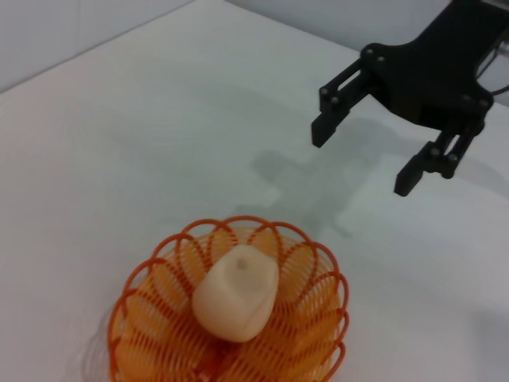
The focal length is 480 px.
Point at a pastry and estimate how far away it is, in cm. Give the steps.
Position in the image: (236, 291)
Endpoints: (213, 334), (263, 252)
Size in pixels = √((263 − 213)² + (334 − 252)²) = 96 px
Real size ≈ 6.5 cm
Depth = focal length × real size ÷ size in pixels = 480 × 6.5 ÷ 96 = 32.5 cm
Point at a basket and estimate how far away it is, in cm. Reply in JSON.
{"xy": [152, 333], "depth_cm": 30.3}
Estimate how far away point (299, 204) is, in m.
0.47
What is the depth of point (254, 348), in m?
0.32
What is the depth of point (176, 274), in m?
0.33
